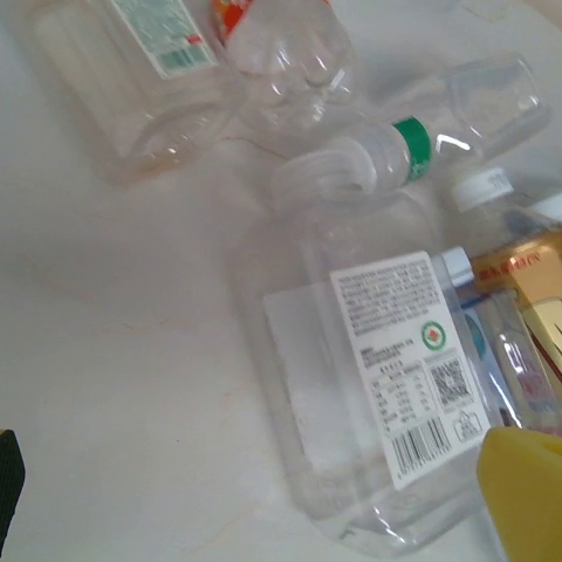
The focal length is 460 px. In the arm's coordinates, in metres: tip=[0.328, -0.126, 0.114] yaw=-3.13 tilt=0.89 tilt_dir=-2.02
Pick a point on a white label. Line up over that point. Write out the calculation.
White label: at (420, 386)
Going straight down, the gripper lands at: (125, 442)
Gap right in the picture ~ 0.106 m
Gap up in the picture ~ 0.020 m
Picture right, in the arm's axes = (cos(yaw), sin(yaw)) = (cos(-3.13), sin(-3.13)) = (-1.000, -0.012)
Picture up, in the arm's axes = (-sin(yaw), cos(yaw)) = (0.012, -1.000)
Move = gap right * picture right + gap up * picture up = 0.106 * (-1.000, -0.012) + 0.020 * (0.012, -1.000) = (-0.106, -0.021) m
New position = tip + move = (0.328, -0.126) + (-0.106, -0.021) = (0.222, -0.147) m
Distance to move = sqrt((-0.106)**2 + (-0.021)**2) = 0.108 m
Lined up before the move (within 0.02 m)? 0.108 >= 0.02, so no
